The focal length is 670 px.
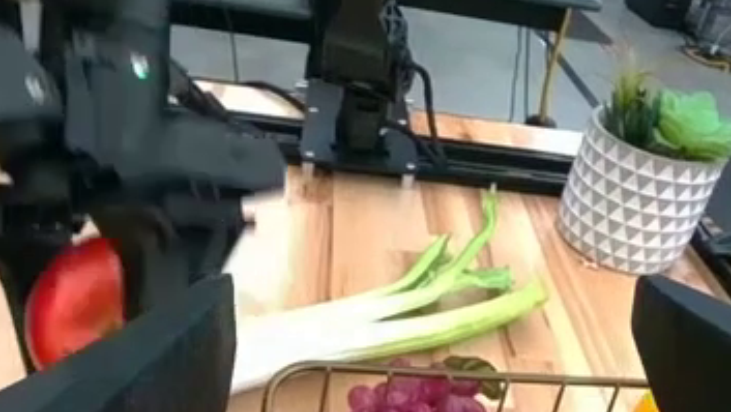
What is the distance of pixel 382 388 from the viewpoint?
41.2cm

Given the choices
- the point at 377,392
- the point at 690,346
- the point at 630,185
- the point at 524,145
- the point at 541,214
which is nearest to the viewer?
the point at 690,346

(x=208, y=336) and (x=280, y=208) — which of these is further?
(x=280, y=208)

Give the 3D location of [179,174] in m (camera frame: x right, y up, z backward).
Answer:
(-0.068, 0.011, -0.246)

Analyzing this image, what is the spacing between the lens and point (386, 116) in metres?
0.709

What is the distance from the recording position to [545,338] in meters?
0.543

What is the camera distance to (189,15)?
0.956m

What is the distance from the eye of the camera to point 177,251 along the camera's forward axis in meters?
0.259

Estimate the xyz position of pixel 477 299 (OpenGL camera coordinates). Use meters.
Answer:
(0.094, -0.077, -0.559)

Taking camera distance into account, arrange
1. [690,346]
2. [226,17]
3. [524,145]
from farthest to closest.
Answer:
[226,17] > [524,145] > [690,346]

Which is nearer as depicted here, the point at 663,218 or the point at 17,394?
the point at 17,394

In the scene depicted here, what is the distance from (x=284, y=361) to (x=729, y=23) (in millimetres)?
5096

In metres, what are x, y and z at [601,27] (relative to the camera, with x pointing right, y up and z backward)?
(1.627, 1.224, -4.527)

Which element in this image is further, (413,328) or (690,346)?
(413,328)

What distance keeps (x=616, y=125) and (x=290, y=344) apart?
0.367 m

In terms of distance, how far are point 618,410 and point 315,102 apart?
1.551 feet

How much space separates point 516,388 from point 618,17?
15.918 feet

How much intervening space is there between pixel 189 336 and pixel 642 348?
0.069 m

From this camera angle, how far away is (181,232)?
26.1cm

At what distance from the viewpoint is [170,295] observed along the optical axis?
0.260 metres

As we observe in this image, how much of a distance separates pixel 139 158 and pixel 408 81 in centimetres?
47.0

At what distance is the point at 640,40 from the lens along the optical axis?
175.94 inches

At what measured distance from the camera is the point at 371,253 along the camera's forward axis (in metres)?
0.602
